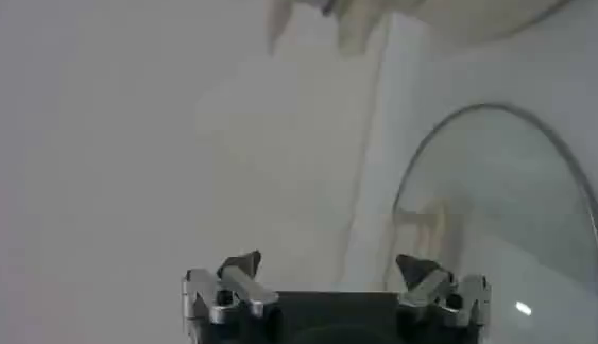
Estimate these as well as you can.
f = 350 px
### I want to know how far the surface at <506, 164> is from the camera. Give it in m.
It's 0.259 meters away.

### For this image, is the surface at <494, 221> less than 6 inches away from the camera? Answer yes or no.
No.

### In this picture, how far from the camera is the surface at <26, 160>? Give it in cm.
It's about 55.8 centimeters away.

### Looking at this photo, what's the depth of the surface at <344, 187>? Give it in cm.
Estimated at 61.8 centimeters.

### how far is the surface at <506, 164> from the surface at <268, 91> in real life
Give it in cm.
Looks like 39.8 centimeters.

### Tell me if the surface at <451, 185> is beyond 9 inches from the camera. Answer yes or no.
Yes.

